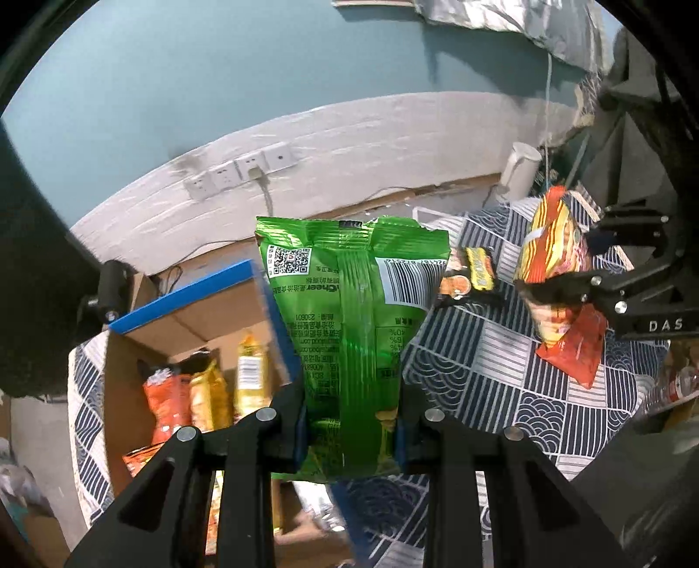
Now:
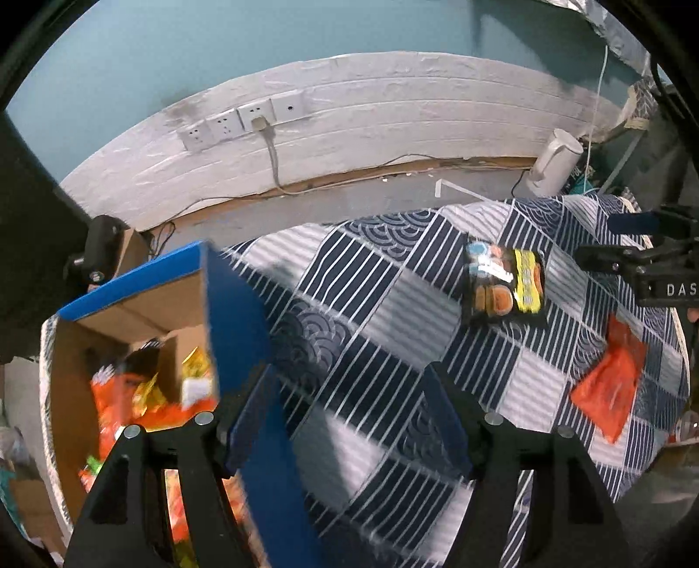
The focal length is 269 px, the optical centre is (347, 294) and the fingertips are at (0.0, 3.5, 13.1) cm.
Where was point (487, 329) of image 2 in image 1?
[454, 309]
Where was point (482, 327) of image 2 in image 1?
[450, 307]
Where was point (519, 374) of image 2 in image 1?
[487, 339]
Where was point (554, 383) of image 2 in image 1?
[519, 344]
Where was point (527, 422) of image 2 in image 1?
[501, 375]
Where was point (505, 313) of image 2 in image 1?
[465, 294]
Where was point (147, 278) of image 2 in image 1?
[196, 292]
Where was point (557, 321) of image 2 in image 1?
[514, 297]
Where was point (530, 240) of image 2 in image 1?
[483, 240]
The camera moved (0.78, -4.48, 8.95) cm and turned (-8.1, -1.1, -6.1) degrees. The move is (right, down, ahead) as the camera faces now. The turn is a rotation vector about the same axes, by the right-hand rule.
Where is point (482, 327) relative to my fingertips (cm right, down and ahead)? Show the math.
Match in image 1: (450, 307)
Lens distortion: small
Corrected for the turn = (450, 307) rotated by (8.1, 1.1, 6.1) degrees = (456, 280)
Disparity in y = 280 - 327 = -47 px
Pixels from centre = 280 - 294 = -14 px
Depth = (focal length * move down - pixels from centre * move ahead) / disparity = (269 * (-4.48) - (-14) * 8.95) / (-47) = (-1205.12 - (-125.3)) / (-47) = -1079.82 / (-47) = 23.0 cm
Right of the camera ~ 12.8 cm
Down from the camera ~ 3.1 cm
From the fingertips = (right, down, depth) - fingertips = (12.8, 3.1, 23.0) - (0.0, 3.5, 13.1) = (12.8, -0.4, 9.9) cm
Would closing now pinch that exact spot? no
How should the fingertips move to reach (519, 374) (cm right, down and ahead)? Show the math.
Match in image 1: (487, 339)
Lens distortion: too large to triangulate
Depth ~ 21.3 cm
Right of the camera ~ 16.7 cm
Down from the camera ~ 7.7 cm
From the fingertips = (right, down, depth) - fingertips = (16.7, 7.7, 21.3) - (0.0, 3.5, 13.1) = (16.7, 4.2, 8.2) cm
Would closing now pinch that exact spot? no
